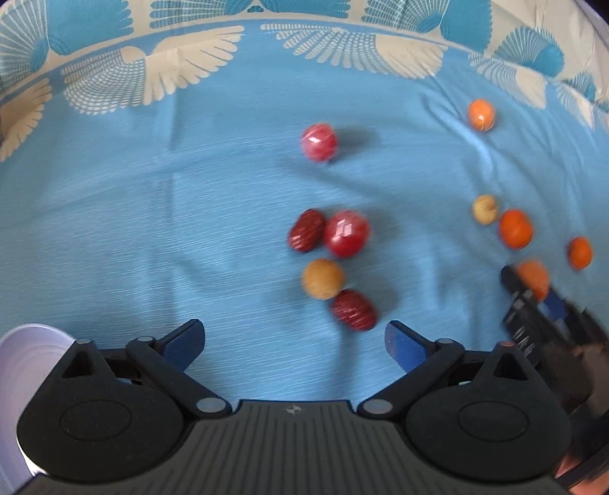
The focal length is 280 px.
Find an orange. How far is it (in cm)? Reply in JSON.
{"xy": [517, 231], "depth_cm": 20.1}
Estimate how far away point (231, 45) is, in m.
0.279
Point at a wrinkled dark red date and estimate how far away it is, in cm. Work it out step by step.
Pixel: (305, 234)
Edges: (295, 250), (321, 212)
Apparent size = √((321 - 295)² + (250 - 212)²) = 46 px
Physical size ≈ 3.2 cm
Depth = focal length × physical size / apparent size = 280 × 3.2 / 46 = 19.5 cm
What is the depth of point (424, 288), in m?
0.195
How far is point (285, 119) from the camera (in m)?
0.243
